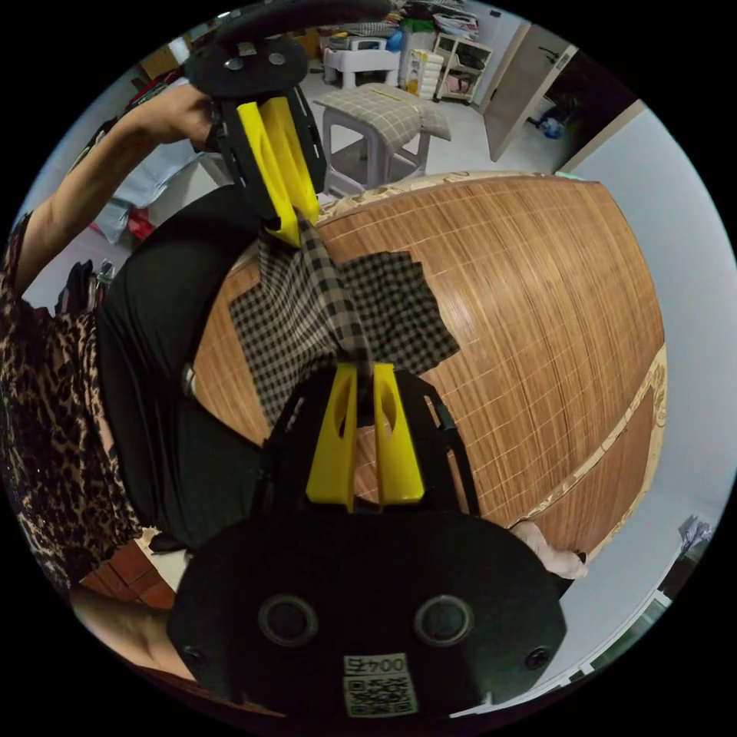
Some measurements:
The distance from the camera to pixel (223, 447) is 0.41 m.
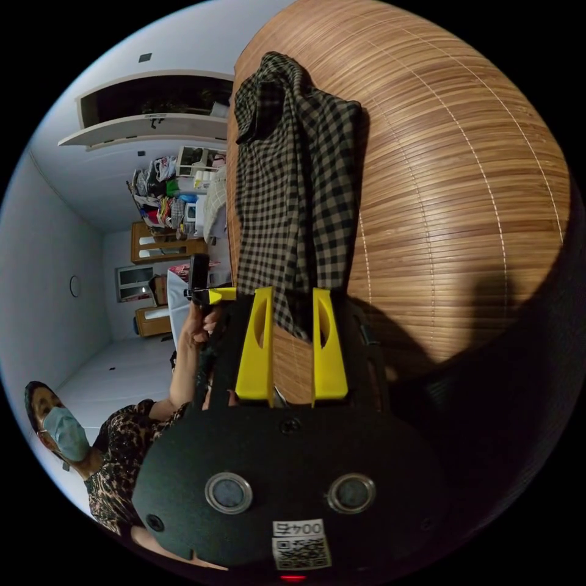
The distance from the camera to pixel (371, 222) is 0.16 m.
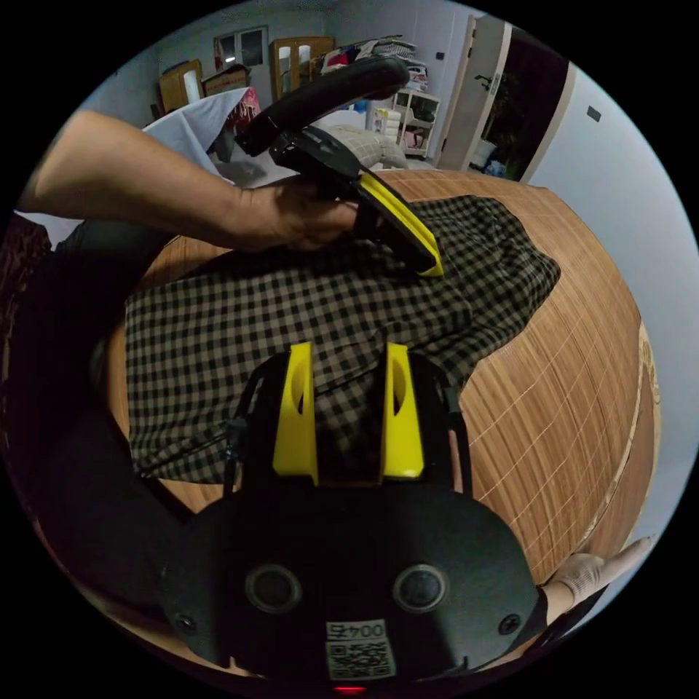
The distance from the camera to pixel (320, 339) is 0.21 m.
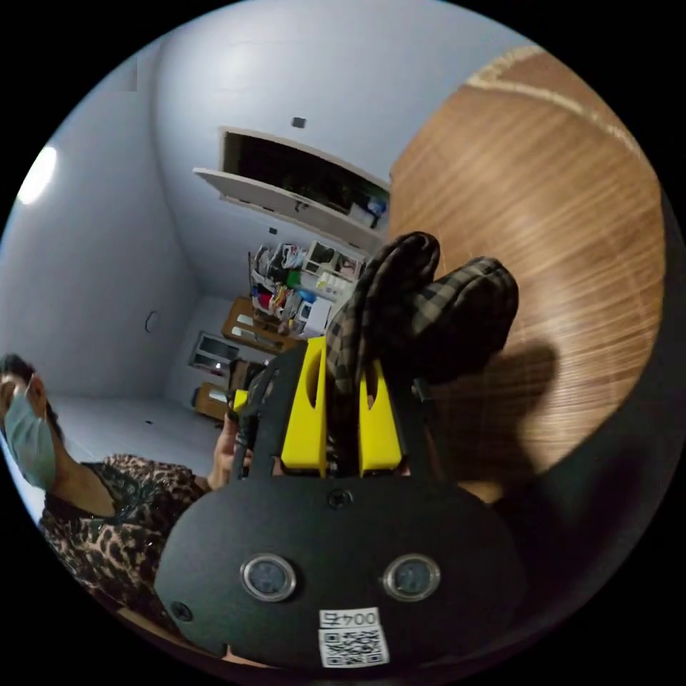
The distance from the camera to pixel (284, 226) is 2.87 m.
